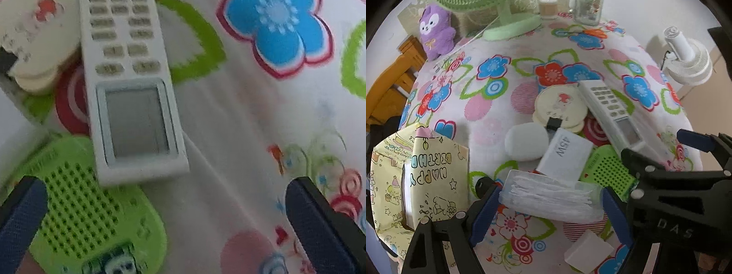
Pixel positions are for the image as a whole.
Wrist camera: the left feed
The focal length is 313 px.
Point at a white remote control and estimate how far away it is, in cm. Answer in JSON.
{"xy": [125, 77], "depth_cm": 15.5}
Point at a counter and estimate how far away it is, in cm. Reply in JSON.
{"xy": [269, 153], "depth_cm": 16.7}
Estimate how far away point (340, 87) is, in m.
0.178
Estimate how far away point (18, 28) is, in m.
0.182
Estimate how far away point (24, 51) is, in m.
0.177
